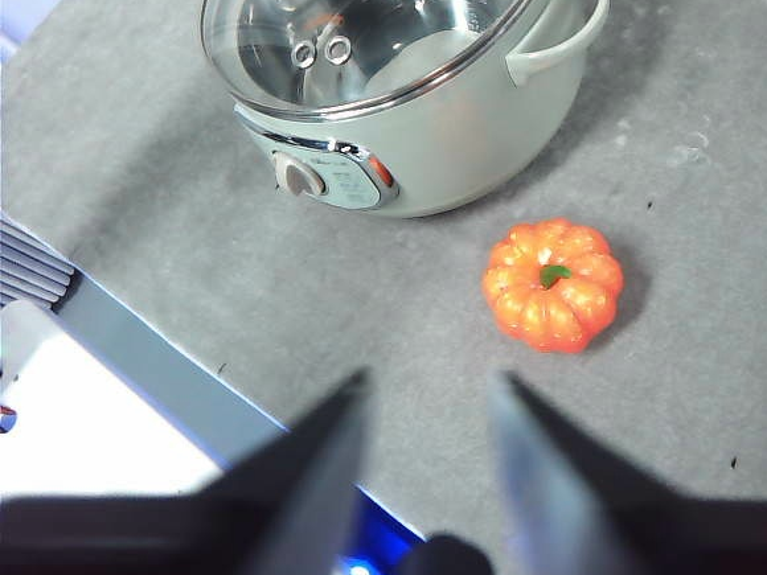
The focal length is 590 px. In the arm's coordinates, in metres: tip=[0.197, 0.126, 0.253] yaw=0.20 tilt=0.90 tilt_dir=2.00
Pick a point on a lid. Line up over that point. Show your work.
Lid: pixel (319, 37)
Where the gripper would land: (548, 508)
Error right in the image: about -0.149 m
Error up in the image: about 0.355 m
Image right, in the arm's axes = (cos(yaw), sin(yaw)) = (cos(0.20), sin(0.20)) = (0.980, 0.199)
Image up, in the arm's axes = (-sin(yaw), cos(yaw)) = (-0.199, 0.980)
Move = error right * image right + error up * image up = -0.149 * (0.980, 0.199) + 0.355 * (-0.199, 0.980) = (-0.217, 0.318) m
New position = tip + move = (0.197, 0.126) + (-0.217, 0.318) = (-0.020, 0.444) m
Length of the move = sqrt((-0.217)^2 + 0.318^2) = 0.385 m
Already lined up (within 0.02 m)? 0.385 >= 0.02, so no
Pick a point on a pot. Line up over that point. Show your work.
Pot: pixel (394, 99)
Where the gripper would land: (548, 508)
Error right in the image: about -0.051 m
Error up in the image: about 0.192 m
Image right, in the arm's axes = (cos(yaw), sin(yaw)) = (cos(0.20), sin(0.20)) = (0.980, 0.199)
Image up, in the arm's axes = (-sin(yaw), cos(yaw)) = (-0.199, 0.980)
Move = error right * image right + error up * image up = -0.051 * (0.980, 0.199) + 0.192 * (-0.199, 0.980) = (-0.088, 0.178) m
New position = tip + move = (0.197, 0.126) + (-0.088, 0.178) = (0.109, 0.304) m
Length of the move = sqrt((-0.088)^2 + 0.178^2) = 0.199 m
Already lined up (within 0.02 m)? 0.199 >= 0.02, so no
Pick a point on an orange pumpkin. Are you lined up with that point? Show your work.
Orange pumpkin: pixel (553, 278)
Where the gripper would land: (548, 508)
Error right in the image: about 0.019 m
Error up in the image: about 0.118 m
Image right, in the arm's axes = (cos(yaw), sin(yaw)) = (cos(0.20), sin(0.20)) = (0.980, 0.199)
Image up, in the arm's axes = (-sin(yaw), cos(yaw)) = (-0.199, 0.980)
Move = error right * image right + error up * image up = 0.019 * (0.980, 0.199) + 0.118 * (-0.199, 0.980) = (-0.005, 0.119) m
New position = tip + move = (0.197, 0.126) + (-0.005, 0.119) = (0.192, 0.245) m
Length of the move = sqrt((-0.005)^2 + 0.119^2) = 0.119 m
Lined up (within 0.02 m)? 0.119 >= 0.02, so no
